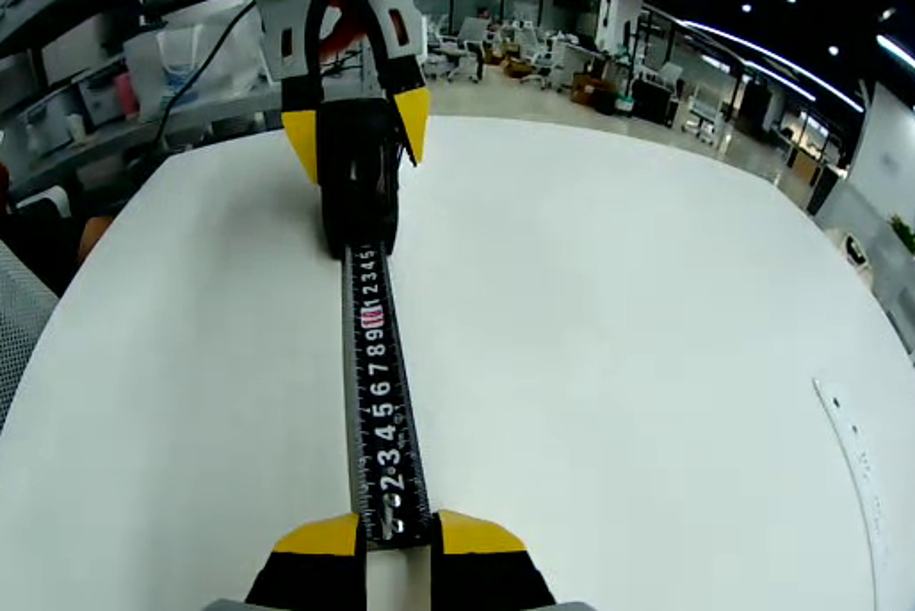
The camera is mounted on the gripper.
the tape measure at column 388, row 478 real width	0.025 m
